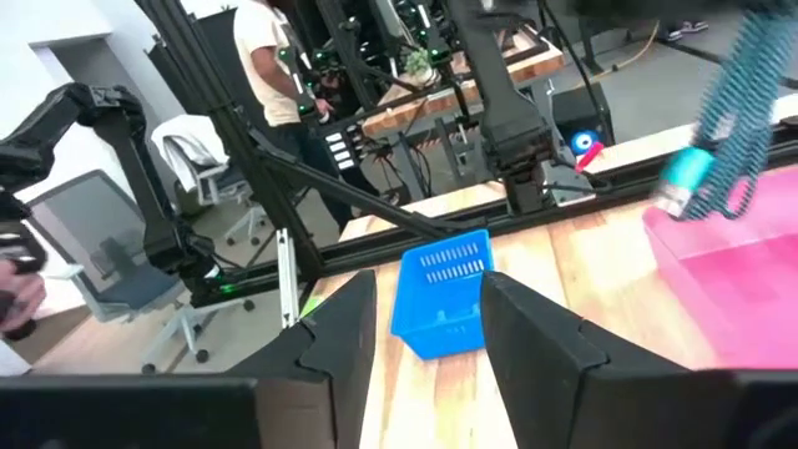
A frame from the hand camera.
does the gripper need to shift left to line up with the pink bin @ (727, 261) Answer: No.
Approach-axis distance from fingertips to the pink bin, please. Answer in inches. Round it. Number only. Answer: 10
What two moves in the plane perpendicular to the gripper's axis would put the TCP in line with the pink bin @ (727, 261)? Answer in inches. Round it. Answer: right by 12, down by 5
